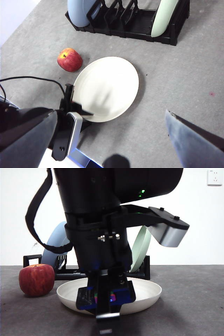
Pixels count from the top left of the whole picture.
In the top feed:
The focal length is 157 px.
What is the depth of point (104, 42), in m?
0.549
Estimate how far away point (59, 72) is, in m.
0.556
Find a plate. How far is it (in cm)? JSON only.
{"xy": [109, 84], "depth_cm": 46.2}
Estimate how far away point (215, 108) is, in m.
0.337
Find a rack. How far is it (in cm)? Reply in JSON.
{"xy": [140, 29], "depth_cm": 50.8}
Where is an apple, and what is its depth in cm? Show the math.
Position in the image: (70, 59)
Opposite edges: (62, 68), (77, 52)
Size in the image = √((77 - 62)² + (68 - 52)²) = 22 px
Real size ≈ 6.8 cm
Distance = focal length · real size / size in the image = 157 · 6.8 / 22 = 48.5 cm
